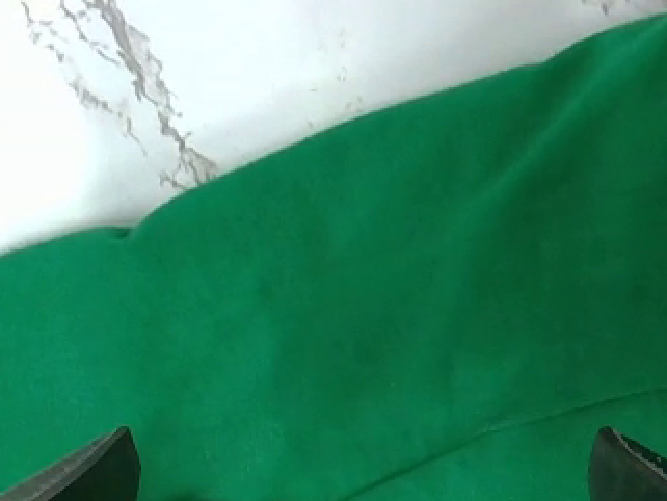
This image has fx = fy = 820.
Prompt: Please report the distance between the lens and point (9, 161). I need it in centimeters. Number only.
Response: 21.2

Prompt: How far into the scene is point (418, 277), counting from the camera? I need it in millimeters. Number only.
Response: 181

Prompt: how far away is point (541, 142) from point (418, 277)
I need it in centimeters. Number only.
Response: 3.9

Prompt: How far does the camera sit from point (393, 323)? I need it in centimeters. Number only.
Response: 18.3

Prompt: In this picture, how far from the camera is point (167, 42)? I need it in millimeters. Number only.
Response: 199

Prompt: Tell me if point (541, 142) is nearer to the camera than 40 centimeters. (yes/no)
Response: yes

